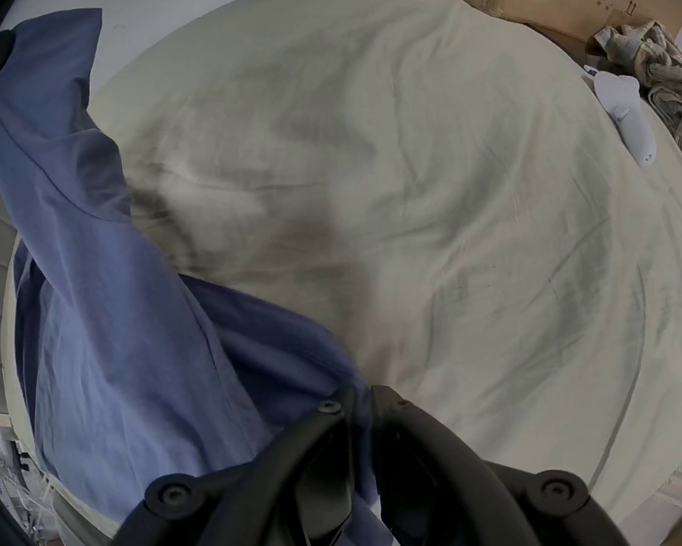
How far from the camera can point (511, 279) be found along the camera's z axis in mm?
107

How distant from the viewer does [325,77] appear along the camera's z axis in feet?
0.557

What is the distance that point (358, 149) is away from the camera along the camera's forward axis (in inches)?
5.51

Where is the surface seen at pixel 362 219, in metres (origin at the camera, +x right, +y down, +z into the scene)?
(0.011, -0.027, 0.127)

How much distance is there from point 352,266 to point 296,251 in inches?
1.16

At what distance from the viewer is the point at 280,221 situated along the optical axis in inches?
5.29

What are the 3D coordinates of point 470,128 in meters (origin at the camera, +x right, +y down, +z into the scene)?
(0.081, -0.095, 0.134)

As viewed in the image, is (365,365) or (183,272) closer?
(365,365)

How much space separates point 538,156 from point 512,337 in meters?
0.119

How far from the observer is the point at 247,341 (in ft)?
0.388

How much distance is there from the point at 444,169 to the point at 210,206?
0.458 feet

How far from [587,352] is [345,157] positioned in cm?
17.8

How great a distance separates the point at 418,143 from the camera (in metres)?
0.136

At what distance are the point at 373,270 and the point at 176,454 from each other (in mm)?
152

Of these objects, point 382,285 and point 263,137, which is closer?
point 382,285

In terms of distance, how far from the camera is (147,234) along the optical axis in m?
0.152

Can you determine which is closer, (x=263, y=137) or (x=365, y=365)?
(x=365, y=365)

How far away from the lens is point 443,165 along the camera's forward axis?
0.129m

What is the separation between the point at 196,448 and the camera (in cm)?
10.4

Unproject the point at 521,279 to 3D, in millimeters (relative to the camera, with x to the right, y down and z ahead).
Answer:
(89, 3, 106)

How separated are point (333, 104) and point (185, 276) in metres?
0.148
